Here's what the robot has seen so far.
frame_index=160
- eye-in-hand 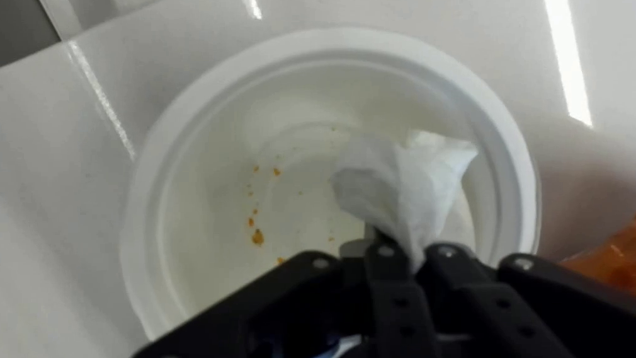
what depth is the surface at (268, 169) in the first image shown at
roughly 21.2 centimeters

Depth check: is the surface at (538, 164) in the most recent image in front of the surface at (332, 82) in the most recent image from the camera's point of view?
no

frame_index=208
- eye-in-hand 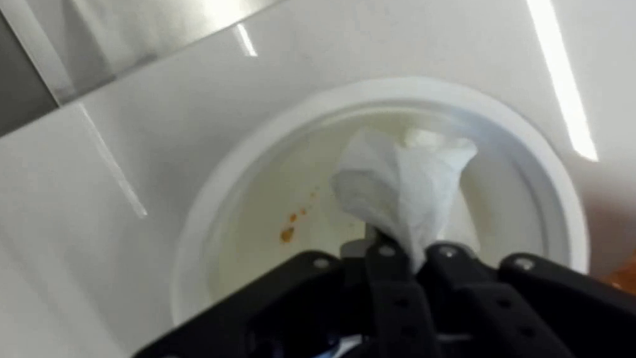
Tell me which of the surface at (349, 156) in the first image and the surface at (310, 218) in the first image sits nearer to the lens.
the surface at (349, 156) in the first image

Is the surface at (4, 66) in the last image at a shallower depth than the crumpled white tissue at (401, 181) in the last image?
no

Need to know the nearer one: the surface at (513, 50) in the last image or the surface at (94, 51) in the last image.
the surface at (513, 50) in the last image

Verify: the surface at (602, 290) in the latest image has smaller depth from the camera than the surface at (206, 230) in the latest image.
yes

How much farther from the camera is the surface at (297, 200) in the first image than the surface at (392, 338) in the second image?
13.4 centimeters

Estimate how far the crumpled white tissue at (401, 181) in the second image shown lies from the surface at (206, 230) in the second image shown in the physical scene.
roughly 9.7 centimeters

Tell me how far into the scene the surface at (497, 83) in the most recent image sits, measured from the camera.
roughly 22.0 centimeters

